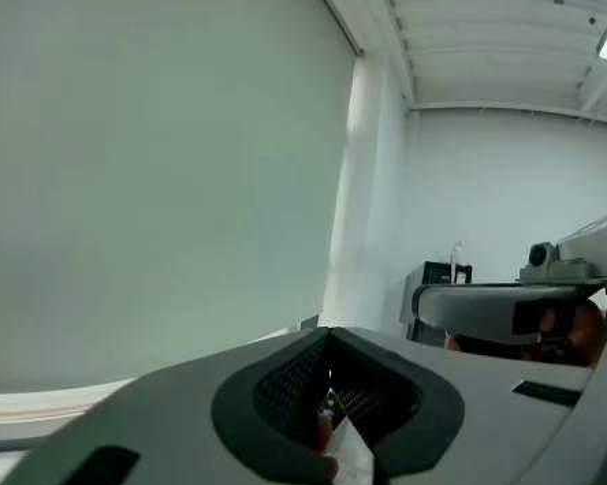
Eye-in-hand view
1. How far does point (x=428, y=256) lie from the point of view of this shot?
174.1 centimetres
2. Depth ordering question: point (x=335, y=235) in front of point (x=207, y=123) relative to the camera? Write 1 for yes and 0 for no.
0
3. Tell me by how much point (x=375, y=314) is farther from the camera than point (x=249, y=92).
90.3 centimetres
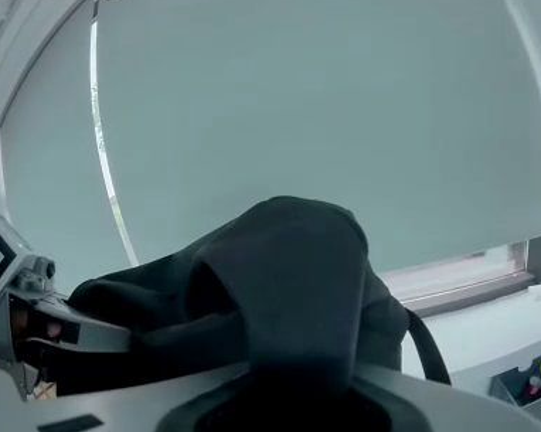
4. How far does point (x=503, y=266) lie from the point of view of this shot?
64.3 centimetres
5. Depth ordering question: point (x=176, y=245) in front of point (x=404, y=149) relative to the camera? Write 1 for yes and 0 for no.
0
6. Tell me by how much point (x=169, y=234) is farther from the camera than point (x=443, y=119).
30.3 centimetres
